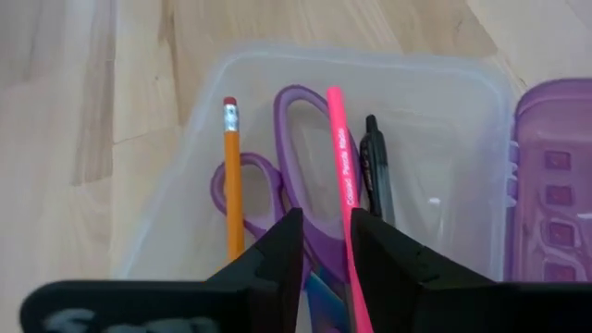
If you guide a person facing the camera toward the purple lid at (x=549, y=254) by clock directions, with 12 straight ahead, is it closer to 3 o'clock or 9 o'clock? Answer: 9 o'clock
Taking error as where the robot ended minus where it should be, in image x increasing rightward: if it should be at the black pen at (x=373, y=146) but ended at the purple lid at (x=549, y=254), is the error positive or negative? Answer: positive
